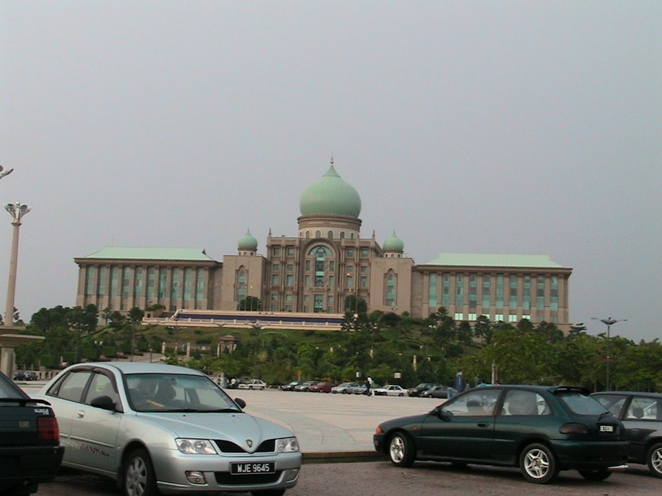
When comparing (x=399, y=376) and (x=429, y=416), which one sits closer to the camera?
(x=429, y=416)

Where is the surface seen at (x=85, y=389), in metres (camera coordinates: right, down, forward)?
(-3.25, 1.88, 12.18)

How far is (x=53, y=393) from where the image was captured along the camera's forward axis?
12.7m

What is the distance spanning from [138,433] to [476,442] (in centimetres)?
597

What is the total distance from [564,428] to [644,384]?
163 feet

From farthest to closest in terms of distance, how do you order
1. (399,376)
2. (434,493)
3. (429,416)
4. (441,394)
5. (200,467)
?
(399,376), (441,394), (429,416), (434,493), (200,467)

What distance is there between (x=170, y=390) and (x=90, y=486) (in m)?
1.81

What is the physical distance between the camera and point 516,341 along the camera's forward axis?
60.7 meters

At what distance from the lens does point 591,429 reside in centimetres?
1377

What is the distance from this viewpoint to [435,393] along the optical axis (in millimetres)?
59906

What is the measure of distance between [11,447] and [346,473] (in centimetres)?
675

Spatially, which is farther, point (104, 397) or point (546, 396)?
point (546, 396)

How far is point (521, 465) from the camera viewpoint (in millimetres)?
14055

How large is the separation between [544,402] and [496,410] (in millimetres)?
795

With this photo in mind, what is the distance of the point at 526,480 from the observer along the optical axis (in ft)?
46.6

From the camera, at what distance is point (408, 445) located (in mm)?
15438

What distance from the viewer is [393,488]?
13.1 metres

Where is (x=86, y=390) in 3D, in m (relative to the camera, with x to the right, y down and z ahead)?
(-3.22, 1.88, 12.14)

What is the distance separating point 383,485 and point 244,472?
351cm

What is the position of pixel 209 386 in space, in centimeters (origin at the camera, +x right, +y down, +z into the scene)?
(-162, 184, 1223)

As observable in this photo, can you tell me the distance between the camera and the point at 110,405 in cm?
1123

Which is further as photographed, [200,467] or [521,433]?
[521,433]

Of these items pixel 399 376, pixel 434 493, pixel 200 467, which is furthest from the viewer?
pixel 399 376
